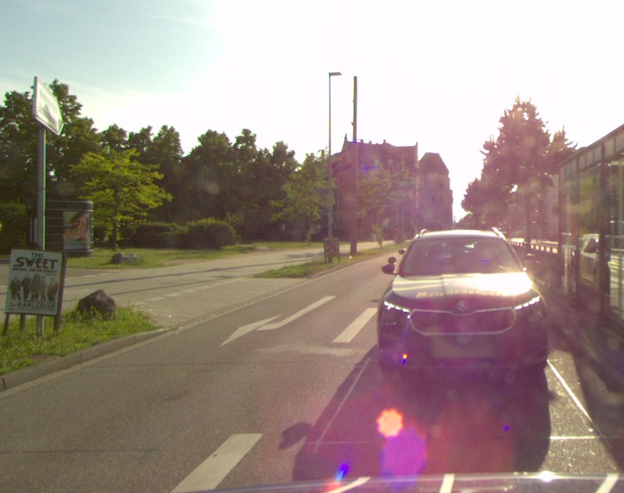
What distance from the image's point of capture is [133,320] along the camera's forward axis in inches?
387

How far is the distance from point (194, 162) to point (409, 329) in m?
53.1

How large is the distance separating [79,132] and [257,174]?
19217 millimetres

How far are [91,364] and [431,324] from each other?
15.5 feet

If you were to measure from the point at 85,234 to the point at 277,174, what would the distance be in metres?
37.6

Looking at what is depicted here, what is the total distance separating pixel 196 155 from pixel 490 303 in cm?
5724

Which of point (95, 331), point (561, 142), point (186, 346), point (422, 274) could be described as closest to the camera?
point (422, 274)

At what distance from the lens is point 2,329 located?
30.4ft

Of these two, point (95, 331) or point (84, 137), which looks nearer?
point (95, 331)

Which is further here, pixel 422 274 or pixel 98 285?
pixel 98 285

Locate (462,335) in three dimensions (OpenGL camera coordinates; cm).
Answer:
(138, -81, -419)

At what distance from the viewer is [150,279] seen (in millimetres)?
16867

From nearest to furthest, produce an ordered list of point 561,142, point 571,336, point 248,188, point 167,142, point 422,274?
point 571,336
point 422,274
point 561,142
point 167,142
point 248,188

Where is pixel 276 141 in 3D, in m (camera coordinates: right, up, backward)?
(-3.43, 13.32, -64.60)

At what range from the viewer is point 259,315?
34.8ft

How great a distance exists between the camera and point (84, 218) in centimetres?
2562

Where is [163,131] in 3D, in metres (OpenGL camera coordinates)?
(-13.68, 11.61, -54.68)

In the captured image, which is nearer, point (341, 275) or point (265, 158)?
point (341, 275)

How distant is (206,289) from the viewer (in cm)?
1446

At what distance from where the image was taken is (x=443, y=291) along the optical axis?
5024 millimetres

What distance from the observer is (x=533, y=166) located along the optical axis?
1572cm

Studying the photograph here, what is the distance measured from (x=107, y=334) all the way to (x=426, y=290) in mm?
5514

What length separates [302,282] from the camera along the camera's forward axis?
16.4 metres
